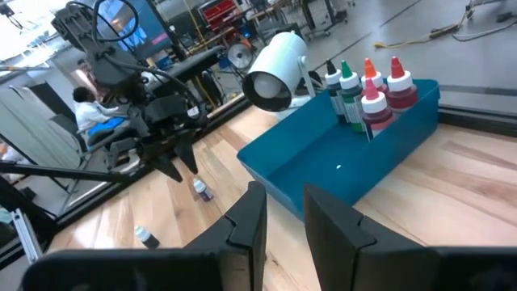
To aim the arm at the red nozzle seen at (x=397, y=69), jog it one hundred sixty millimetres right and thirty-two millimetres up.
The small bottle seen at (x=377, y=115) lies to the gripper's right.
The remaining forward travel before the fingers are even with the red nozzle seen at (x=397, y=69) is two hundred forty millimetres.
